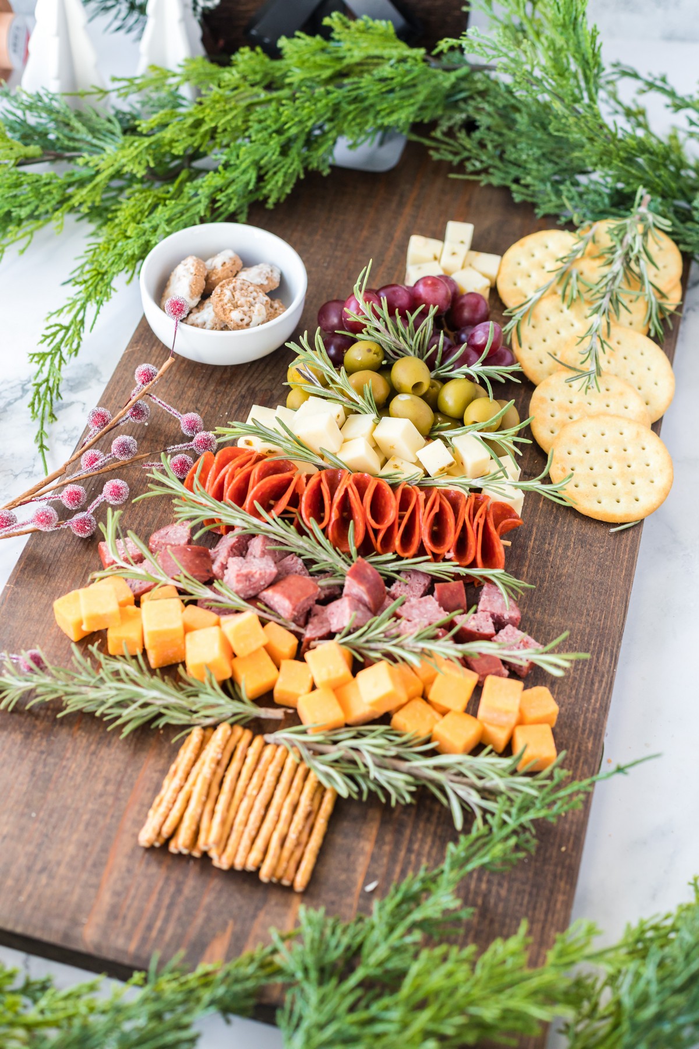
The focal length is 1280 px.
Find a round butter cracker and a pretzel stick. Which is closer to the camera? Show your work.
Round butter cracker: pixel (579, 404), depth ≈ 65.2 cm
Pretzel stick: pixel (215, 791), depth ≈ 53.2 cm
Compare the depths: 53.2 < 65.2
Closer to the camera: pretzel stick
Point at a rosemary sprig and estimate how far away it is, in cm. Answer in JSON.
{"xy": [408, 769], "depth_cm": 54.0}
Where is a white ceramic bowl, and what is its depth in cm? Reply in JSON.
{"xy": [250, 256], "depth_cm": 67.6}
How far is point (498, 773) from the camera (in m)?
0.527
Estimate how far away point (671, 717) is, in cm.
61.2
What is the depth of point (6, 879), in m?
0.528
